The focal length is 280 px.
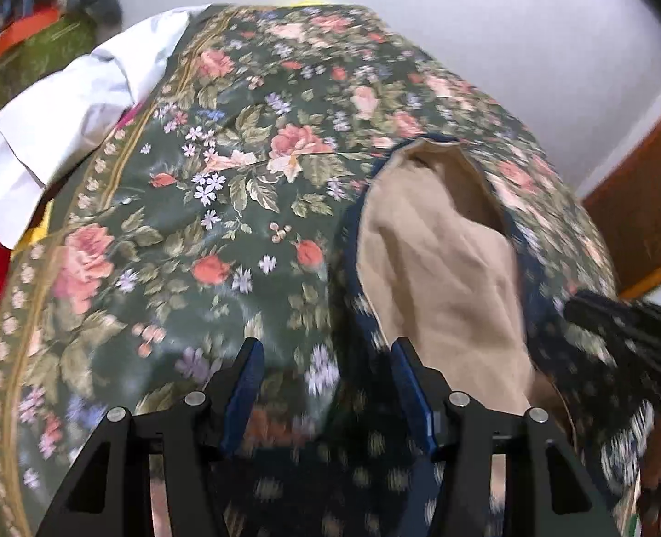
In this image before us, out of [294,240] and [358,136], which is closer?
[294,240]

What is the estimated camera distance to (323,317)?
6.85 inches

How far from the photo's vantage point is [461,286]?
0.148 meters

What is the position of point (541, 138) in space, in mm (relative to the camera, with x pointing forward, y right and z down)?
(1243, 1304, -810)

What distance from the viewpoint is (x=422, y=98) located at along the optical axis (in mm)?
361

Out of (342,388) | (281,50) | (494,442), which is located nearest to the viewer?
(494,442)

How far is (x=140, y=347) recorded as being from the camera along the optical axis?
128 mm

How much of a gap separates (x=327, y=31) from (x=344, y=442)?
48.9cm

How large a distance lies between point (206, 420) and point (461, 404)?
0.240 feet

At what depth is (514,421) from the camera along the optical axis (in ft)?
0.201

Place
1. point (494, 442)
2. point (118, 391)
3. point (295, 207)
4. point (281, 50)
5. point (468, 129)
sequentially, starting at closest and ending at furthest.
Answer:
point (494, 442)
point (118, 391)
point (295, 207)
point (281, 50)
point (468, 129)

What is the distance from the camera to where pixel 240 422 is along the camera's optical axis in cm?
7.5

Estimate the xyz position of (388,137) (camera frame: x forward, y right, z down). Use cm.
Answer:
(31.9, 7.3, -16.4)

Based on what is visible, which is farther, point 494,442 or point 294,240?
point 294,240

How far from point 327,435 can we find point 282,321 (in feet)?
0.263

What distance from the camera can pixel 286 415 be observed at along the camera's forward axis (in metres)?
0.156

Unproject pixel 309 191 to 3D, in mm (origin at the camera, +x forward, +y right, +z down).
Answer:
(205, -16, -57)

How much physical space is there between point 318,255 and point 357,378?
8.2 cm

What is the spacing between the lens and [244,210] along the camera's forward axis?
185 millimetres

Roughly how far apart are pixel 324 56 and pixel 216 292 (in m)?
0.325

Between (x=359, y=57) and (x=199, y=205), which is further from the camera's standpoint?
(x=359, y=57)

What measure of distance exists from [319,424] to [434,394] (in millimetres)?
110

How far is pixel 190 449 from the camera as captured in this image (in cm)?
5.1
